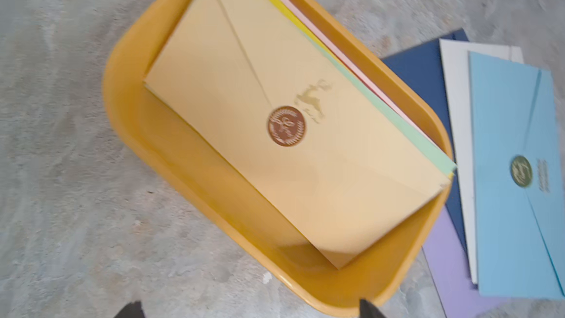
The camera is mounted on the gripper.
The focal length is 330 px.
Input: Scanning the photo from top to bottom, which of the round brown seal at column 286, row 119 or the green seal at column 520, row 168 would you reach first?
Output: The round brown seal
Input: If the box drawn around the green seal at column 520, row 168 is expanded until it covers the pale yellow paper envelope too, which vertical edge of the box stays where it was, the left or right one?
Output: Right
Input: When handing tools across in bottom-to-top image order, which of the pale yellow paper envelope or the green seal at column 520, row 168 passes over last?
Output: The pale yellow paper envelope
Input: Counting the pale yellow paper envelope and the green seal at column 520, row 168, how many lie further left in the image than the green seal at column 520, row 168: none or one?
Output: One
